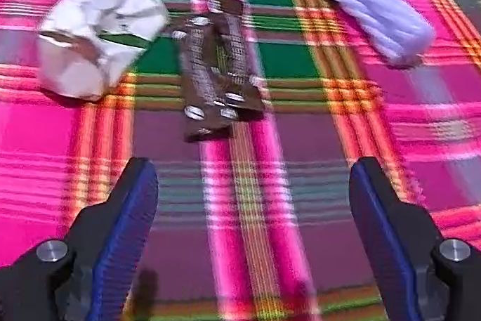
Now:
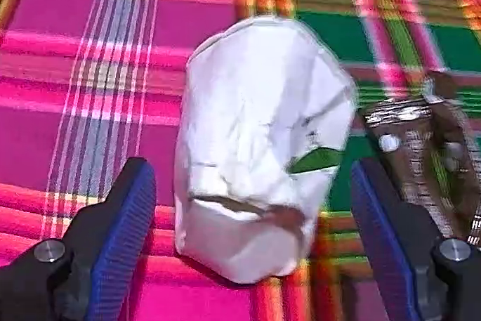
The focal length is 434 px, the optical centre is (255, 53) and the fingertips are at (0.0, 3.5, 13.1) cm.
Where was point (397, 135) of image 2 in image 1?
[185, 30]
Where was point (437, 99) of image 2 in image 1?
[218, 11]
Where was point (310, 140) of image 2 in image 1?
[122, 28]
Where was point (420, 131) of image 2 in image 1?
[204, 30]
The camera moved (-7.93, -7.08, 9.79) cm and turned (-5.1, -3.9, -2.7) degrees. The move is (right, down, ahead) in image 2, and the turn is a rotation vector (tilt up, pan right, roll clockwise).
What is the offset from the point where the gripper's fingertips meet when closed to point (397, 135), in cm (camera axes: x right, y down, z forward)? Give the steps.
Match in image 1: (185, 30)
Lens distortion: small
Corrected for the turn = (185, 30) rotated by (5.1, 3.9, 2.7) degrees = (217, -11)
Shift in x = 217 - 397 = -180 px
Pixels from centre = 217 - 255 = -38 px
Depth = (focal length * move right - pixels from centre * move ahead) / shift = (434 * (-7.93) - (-38) * 9.79) / (-180) = (-3441.62 - (-372.02)) / (-180) = -3069.6 / (-180) = 17.1 cm
Right of the camera ~ 5.8 cm
Down from the camera ~ 3.4 cm
From the fingertips = (right, down, depth) - fingertips = (5.8, 3.4, 17.1) - (0.0, 3.5, 13.1) = (5.8, -0.1, 4.0) cm
If I closed now, would that point be between the fingertips? no
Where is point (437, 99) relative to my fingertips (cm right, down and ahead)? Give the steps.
Match in image 1: (218, 11)
Lens distortion: noticeable, but triangulation still works here
Corrected for the turn = (218, 11) rotated by (5.1, 3.9, 2.7) degrees = (250, -29)
Shift in x = 250 - 437 = -187 px
Pixels from centre = 250 - 255 = -5 px
Depth = (focal length * move right - pixels from centre * move ahead) / shift = (434 * (-7.93) - (-5) * 9.79) / (-187) = (-3441.62 - (-48.95)) / (-187) = -3392.67 / (-187) = 18.1 cm
Right of the camera ~ 8.1 cm
Down from the camera ~ 2.0 cm
From the fingertips = (right, down, depth) - fingertips = (8.1, 2.0, 18.1) - (0.0, 3.5, 13.1) = (8.1, -1.5, 5.0) cm
If I closed now, would that point be between the fingertips? no
